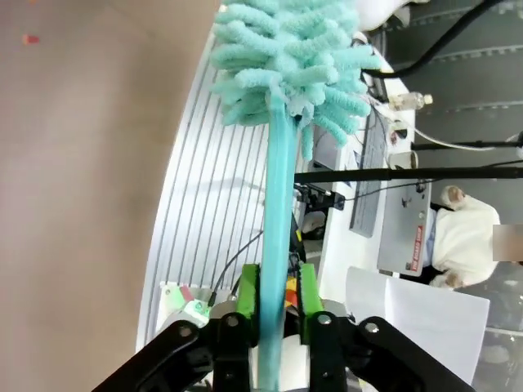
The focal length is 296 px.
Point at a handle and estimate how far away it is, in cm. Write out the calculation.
Position in the image: (277, 246)
Endpoints: (263, 241), (289, 243)
Span in the image = sqrt((289 - 263)^2 + (243 - 241)^2) = 26 px
True span ≈ 1.0 cm
Depth = focal length * true span / span in the image = 296 * 1.0 / 26 = 11.4 cm
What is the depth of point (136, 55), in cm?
41.1
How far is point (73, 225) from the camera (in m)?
0.364
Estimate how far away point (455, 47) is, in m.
2.174
